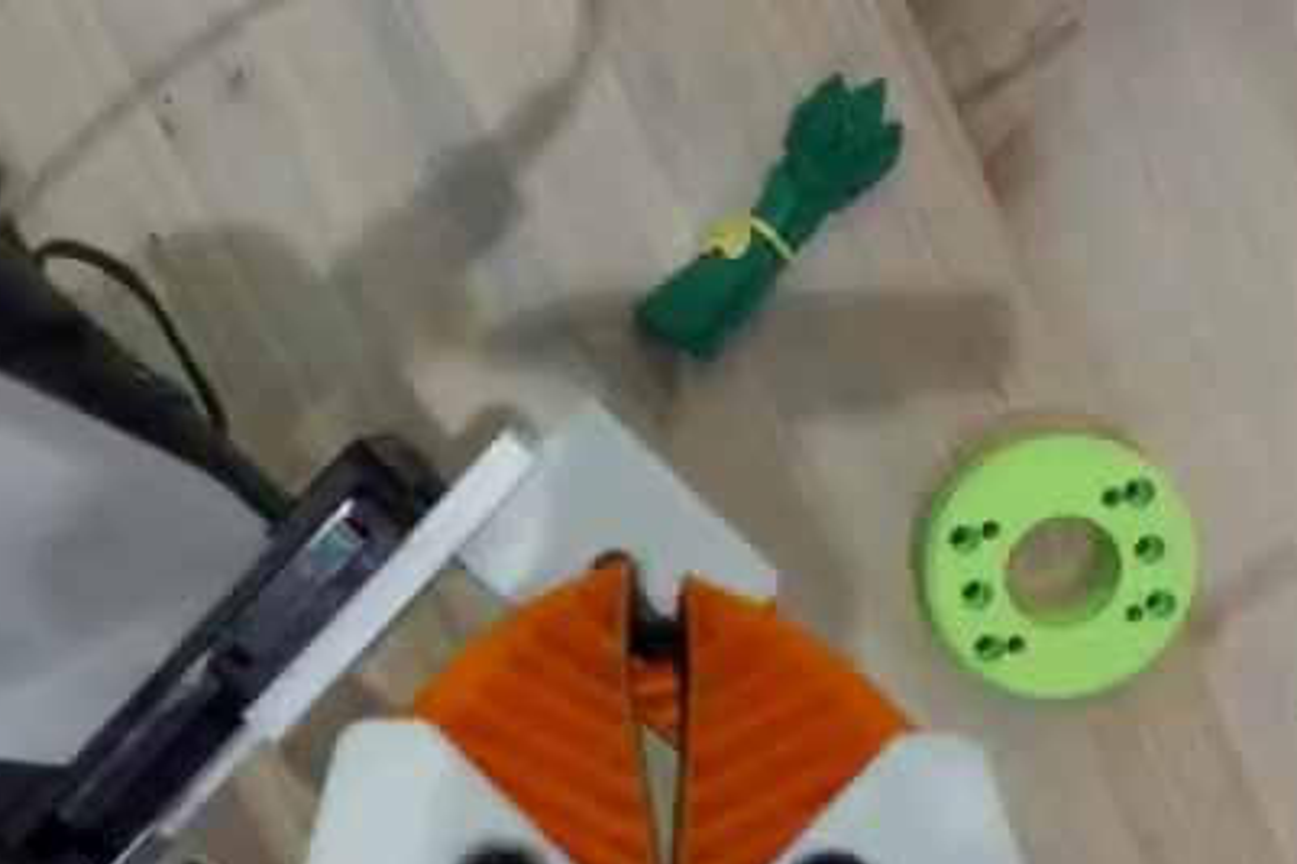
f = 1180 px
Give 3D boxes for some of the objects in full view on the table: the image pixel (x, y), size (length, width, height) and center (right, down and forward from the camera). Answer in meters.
1. green cloth bundle: [839, 140]; [0.097, 0.032, 0.029]; [0.037, -0.065, 0.380] m
2. lime green plastic ring: [1140, 597]; [0.087, 0.084, 0.021]; [0.133, 0.044, 0.394] m

